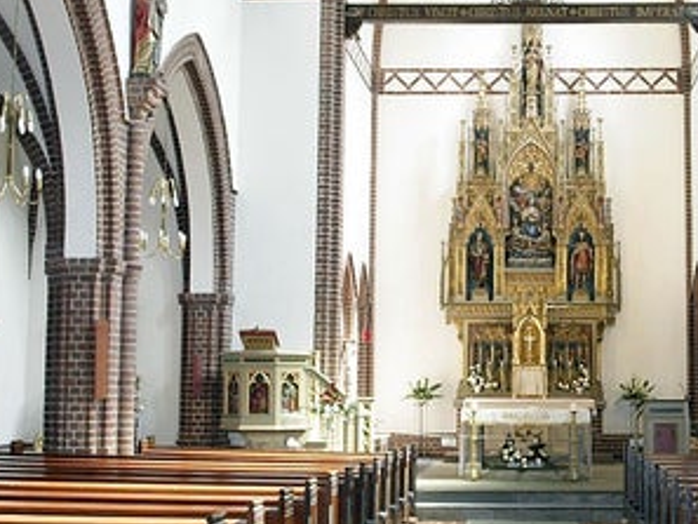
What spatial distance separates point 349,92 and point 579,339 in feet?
23.2

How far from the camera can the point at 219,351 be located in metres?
20.8

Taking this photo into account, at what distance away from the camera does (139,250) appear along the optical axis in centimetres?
1617

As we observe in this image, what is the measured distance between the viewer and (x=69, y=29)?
14.9 meters

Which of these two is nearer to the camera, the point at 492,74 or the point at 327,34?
the point at 327,34

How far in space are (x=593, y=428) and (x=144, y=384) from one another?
865 cm

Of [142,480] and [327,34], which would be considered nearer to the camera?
[142,480]

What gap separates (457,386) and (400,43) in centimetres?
703

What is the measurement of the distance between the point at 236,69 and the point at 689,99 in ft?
32.5

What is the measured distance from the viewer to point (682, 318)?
26877mm

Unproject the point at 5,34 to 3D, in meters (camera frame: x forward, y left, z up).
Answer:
(16.33, 3.86, 2.59)

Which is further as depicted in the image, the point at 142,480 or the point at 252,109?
the point at 252,109

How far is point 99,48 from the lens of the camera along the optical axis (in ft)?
49.4

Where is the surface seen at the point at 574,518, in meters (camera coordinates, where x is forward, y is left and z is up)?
(18.60, -3.04, -3.46)

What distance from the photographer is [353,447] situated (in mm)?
21025

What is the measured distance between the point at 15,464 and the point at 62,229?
11.4ft

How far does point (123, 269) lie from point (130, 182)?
1.00 metres

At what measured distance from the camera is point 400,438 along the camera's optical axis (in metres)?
27.0

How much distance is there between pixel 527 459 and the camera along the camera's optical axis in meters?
22.6

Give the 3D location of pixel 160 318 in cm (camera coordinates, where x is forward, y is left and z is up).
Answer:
(2443, 320, -97)

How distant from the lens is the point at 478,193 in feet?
89.5

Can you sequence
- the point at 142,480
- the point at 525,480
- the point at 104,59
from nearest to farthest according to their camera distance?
1. the point at 142,480
2. the point at 104,59
3. the point at 525,480

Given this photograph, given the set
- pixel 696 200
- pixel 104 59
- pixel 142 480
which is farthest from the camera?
pixel 696 200
